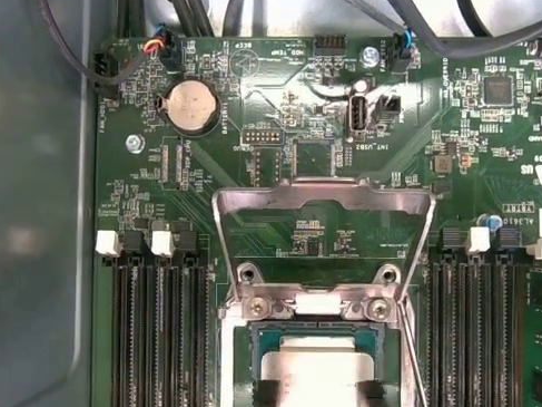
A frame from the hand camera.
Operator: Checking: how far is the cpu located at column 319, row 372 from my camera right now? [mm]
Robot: 156
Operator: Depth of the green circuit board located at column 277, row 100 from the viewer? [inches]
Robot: 7.1
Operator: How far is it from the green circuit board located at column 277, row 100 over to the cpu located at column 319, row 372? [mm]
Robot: 106
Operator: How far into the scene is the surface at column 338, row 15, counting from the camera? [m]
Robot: 0.196
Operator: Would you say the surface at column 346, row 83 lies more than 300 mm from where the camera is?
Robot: No
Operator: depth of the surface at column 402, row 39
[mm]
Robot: 159
